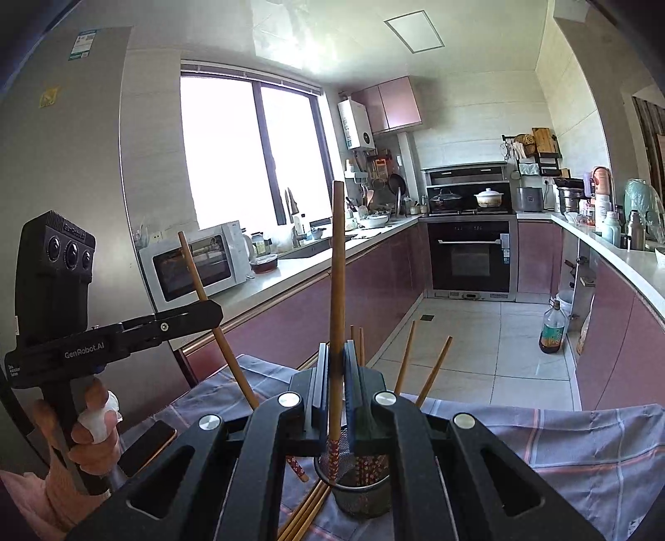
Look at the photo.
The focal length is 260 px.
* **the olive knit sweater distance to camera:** Not visible.
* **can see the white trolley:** No.
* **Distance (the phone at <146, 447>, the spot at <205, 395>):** 0.19 metres.
